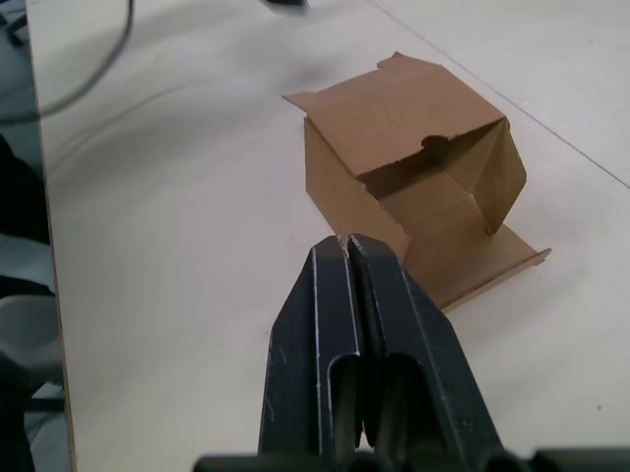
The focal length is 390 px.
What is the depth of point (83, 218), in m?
0.29
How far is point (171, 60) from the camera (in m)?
0.41
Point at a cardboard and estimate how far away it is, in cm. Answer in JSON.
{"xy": [411, 182], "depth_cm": 28.9}
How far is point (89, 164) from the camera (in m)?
0.33
